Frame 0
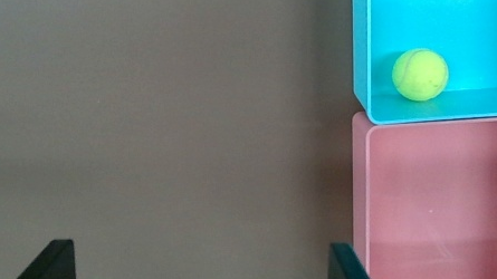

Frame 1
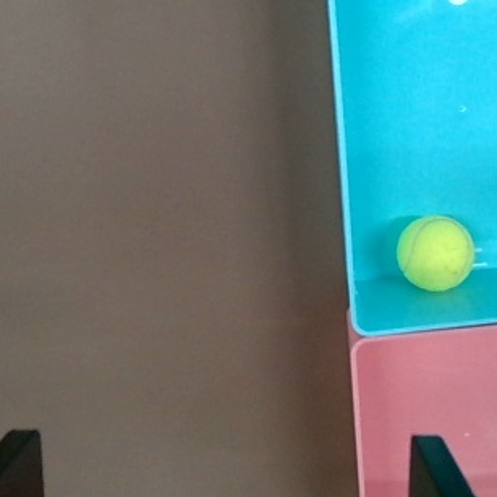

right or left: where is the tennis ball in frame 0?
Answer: Right.
